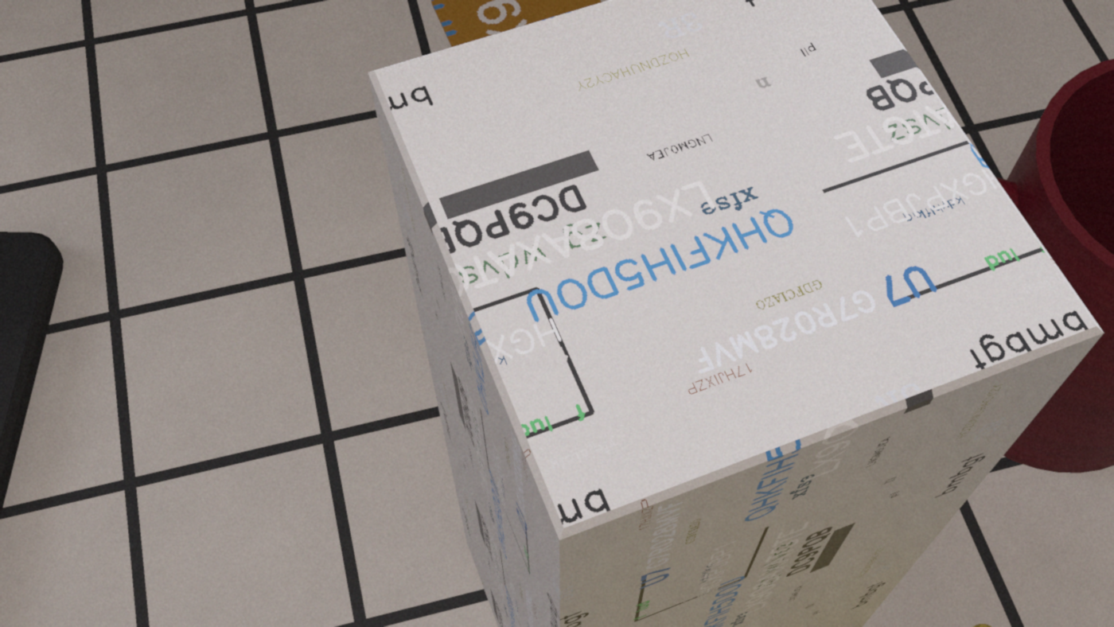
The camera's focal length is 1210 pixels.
From the look of it, the surface at (863,380) is 134 mm from the camera.
From the look of it, the surface at (1022,123) is 389 mm from the camera.
From the look of it, the surface at (111,425) is 339 mm from the camera.
